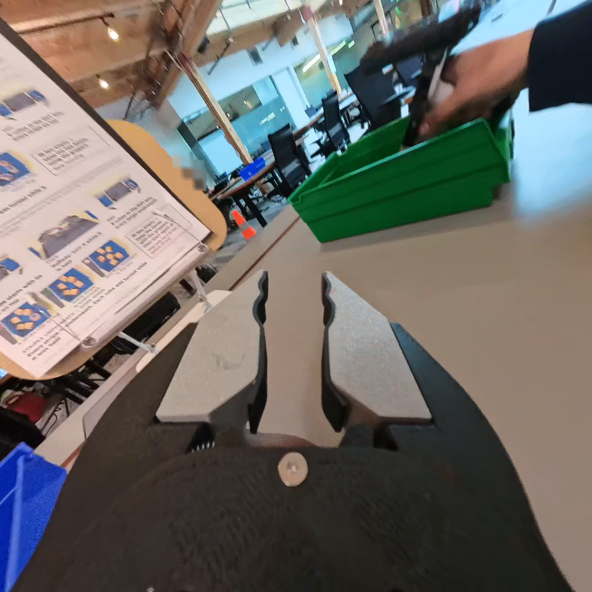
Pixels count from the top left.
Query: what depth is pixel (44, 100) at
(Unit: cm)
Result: 33.2
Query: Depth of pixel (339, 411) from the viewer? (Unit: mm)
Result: 72
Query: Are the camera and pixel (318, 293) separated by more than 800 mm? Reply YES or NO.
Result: NO
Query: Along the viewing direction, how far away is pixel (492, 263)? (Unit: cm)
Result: 23.7
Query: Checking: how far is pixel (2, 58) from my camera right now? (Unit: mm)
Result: 321
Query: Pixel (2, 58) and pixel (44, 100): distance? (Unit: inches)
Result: 2.5
